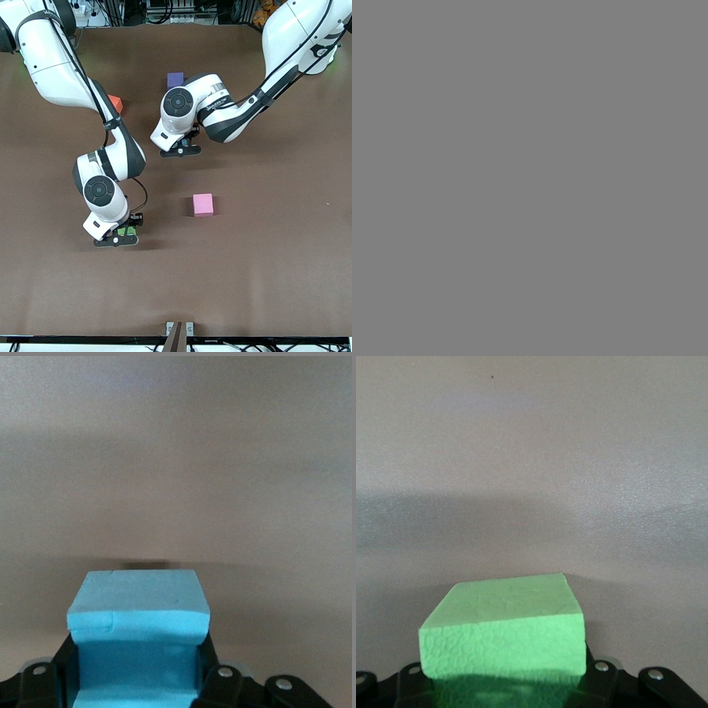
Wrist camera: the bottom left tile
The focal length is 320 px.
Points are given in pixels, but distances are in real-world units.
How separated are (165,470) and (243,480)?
0.153 ft

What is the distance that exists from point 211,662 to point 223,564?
89 mm

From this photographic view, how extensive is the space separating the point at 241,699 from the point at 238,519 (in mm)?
112

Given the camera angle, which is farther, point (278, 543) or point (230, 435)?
point (278, 543)

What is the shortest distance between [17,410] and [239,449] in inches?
4.96

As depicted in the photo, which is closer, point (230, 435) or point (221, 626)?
point (230, 435)

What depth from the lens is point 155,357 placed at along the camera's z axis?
164 millimetres

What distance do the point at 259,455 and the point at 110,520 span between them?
9.7cm

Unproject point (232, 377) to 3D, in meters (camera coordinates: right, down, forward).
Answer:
(0.030, -0.082, 0.169)

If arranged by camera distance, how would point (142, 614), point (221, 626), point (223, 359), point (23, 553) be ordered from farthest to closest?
point (221, 626) → point (23, 553) → point (223, 359) → point (142, 614)

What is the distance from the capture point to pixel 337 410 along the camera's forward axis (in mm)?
177

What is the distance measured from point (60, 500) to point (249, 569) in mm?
128

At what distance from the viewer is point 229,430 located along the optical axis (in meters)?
0.178

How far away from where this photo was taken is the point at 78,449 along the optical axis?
17.9 centimetres

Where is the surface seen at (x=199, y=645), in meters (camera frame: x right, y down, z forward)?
(0.010, 0.050, 0.138)

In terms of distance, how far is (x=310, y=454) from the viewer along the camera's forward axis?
0.607 ft

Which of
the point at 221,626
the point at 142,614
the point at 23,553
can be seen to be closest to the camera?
the point at 142,614

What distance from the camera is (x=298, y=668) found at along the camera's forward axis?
24.1 centimetres

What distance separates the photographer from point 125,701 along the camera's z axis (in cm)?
13.3

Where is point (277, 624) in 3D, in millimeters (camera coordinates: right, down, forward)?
(71, 65, 226)

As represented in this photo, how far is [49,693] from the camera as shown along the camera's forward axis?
0.095 meters

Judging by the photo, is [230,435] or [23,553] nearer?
[230,435]

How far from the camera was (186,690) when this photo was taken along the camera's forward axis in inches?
5.32
